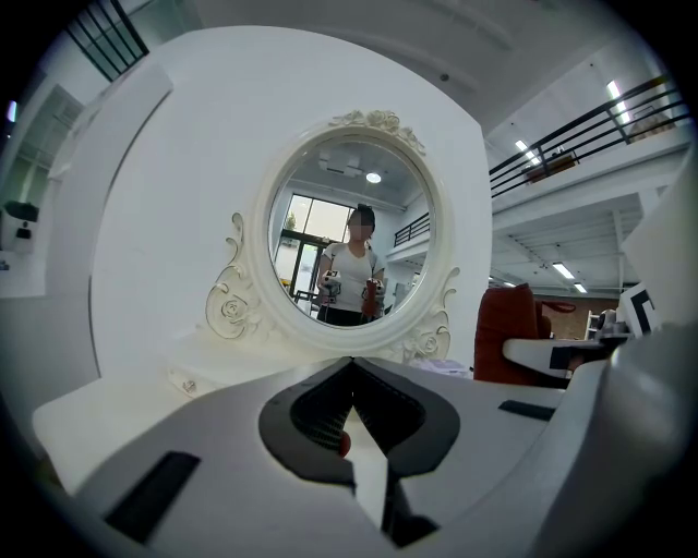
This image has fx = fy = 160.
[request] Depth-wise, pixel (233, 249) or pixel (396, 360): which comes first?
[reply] Pixel (233, 249)
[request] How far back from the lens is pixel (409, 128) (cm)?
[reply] 38.1 centimeters
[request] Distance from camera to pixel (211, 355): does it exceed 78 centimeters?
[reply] No
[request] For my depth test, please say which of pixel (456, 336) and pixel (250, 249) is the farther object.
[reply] Pixel (456, 336)
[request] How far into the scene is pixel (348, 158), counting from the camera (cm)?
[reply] 42.4 centimeters
